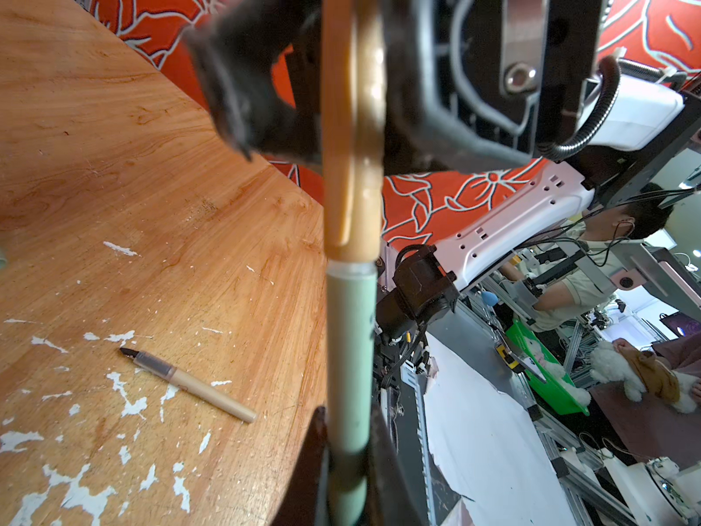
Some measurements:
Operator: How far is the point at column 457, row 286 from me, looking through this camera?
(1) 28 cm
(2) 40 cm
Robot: (2)
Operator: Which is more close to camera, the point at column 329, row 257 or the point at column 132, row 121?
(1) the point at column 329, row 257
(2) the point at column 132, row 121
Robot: (1)
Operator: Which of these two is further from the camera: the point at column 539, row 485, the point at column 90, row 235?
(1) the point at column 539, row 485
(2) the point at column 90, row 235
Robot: (1)
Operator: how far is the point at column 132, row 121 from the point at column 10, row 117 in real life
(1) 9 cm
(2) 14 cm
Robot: (2)
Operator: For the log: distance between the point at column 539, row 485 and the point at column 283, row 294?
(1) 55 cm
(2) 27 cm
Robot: (1)
